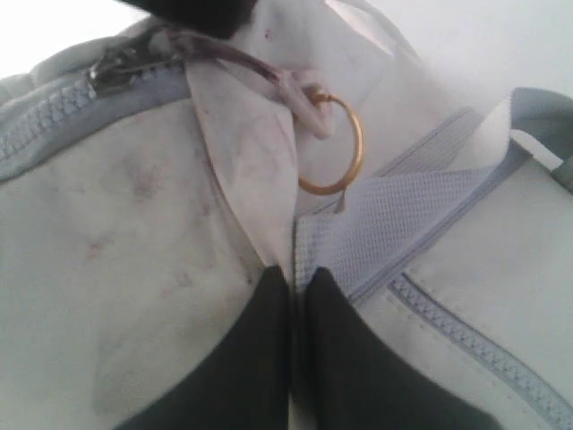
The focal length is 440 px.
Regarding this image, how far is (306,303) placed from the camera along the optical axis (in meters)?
0.10

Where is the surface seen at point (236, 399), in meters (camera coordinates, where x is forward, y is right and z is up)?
(0.064, -0.007, -0.030)

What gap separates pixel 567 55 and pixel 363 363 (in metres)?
0.26

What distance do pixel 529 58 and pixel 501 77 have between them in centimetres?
2.0

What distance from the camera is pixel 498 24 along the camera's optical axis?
27.8 centimetres

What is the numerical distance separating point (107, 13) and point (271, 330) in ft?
1.20

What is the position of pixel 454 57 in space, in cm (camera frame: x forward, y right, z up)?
(27.7, 10.5, 8.5)

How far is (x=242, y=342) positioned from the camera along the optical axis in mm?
85

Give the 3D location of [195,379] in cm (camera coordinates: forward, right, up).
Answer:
(7.0, -1.4, -2.9)

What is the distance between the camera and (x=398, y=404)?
0.06m

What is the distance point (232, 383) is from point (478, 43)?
0.27m

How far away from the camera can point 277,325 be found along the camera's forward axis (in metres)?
0.09

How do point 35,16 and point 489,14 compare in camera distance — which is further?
point 35,16

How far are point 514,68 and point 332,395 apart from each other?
260 mm

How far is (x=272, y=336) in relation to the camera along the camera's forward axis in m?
0.09

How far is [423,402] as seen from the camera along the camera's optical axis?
61mm

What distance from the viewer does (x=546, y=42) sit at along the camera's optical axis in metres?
0.27

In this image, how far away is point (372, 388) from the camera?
66 mm
